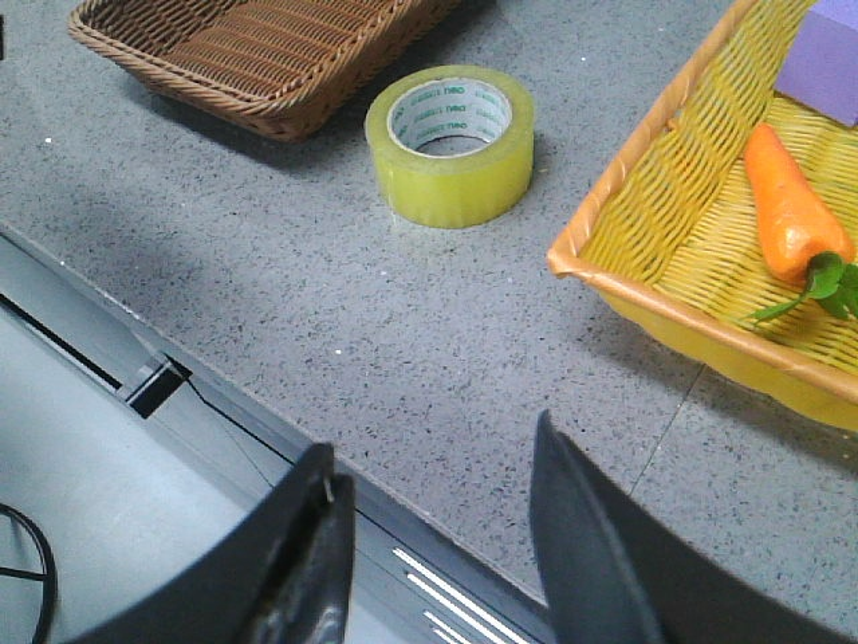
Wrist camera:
**Question:** In a horizontally flipped copy of this image, which side of the orange carrot would the tape be on, right or left?
**Answer:** right

**Question:** If someone wants to set a spoon beside the orange carrot on the same side as the gripper, which side, right or left, in the camera's view should they use?
**Answer:** left

**Question:** Gust hitting the yellow basket seen at (660, 235) on its outward-facing side: would it move right or left in the photo?
**Answer:** left

